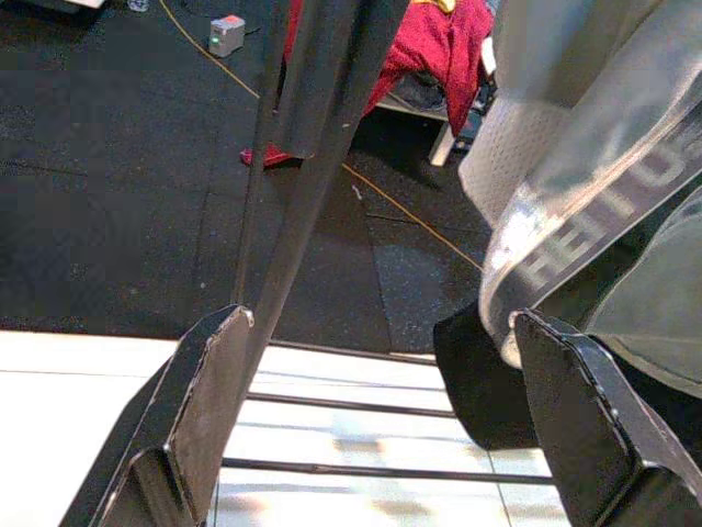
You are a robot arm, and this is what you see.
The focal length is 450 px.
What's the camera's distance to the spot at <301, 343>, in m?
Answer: The camera is 0.92 m from the spot at <301, 343>.
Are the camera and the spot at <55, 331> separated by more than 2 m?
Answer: no
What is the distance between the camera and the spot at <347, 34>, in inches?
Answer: Looks like 7 in.
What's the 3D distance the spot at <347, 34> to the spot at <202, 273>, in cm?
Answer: About 83 cm, straight-line.
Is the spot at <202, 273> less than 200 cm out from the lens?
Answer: yes
